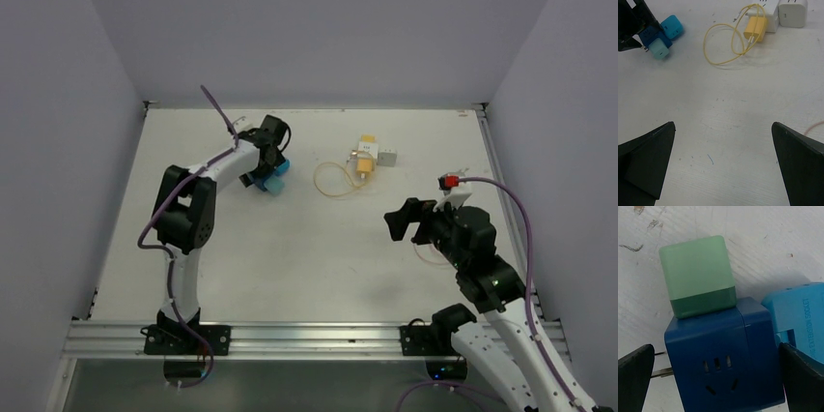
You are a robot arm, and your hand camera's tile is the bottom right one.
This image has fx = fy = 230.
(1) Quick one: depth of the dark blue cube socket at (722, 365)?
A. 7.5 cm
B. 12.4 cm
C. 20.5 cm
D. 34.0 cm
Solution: B
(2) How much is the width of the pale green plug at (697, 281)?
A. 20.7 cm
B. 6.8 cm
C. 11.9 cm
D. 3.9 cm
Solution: D
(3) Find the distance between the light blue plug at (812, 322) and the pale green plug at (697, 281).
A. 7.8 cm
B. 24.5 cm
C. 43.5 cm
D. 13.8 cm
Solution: A
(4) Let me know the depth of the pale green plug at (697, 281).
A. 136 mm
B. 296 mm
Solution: A
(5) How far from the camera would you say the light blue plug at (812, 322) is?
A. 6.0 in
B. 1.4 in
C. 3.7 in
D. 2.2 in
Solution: A
